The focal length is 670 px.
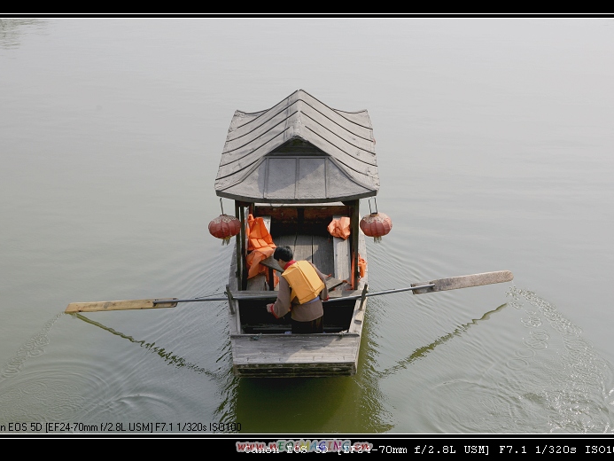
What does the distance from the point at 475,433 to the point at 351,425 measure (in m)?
1.16

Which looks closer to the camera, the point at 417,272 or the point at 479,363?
the point at 479,363

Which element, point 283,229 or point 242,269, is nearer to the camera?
point 242,269

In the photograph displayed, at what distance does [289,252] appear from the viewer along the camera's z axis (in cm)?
607

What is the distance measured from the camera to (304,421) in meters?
6.34

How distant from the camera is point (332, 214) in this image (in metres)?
8.63

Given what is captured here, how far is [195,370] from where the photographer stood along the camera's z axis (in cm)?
711

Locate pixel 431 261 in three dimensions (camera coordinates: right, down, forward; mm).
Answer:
(1693, 429, 9160)

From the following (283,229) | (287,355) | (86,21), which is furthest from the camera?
(86,21)

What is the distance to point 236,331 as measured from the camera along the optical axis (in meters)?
6.30

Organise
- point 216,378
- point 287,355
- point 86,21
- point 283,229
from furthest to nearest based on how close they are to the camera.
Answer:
1. point 86,21
2. point 283,229
3. point 216,378
4. point 287,355

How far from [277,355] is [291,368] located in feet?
0.55

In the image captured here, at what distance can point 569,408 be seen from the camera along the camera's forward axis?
658 centimetres

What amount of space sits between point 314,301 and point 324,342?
39 cm

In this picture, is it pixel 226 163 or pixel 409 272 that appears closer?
pixel 226 163

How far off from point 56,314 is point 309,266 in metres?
3.75

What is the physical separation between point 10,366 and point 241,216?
2.95 m

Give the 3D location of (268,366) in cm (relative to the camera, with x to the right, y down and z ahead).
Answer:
(-33, 118, 582)

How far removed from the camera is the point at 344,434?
6.30 m

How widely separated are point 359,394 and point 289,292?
4.92 feet

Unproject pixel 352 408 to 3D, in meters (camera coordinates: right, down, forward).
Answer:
(0.44, 1.74, 6.59)

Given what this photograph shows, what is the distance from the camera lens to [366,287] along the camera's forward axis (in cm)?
680

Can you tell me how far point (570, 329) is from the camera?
7.84 metres
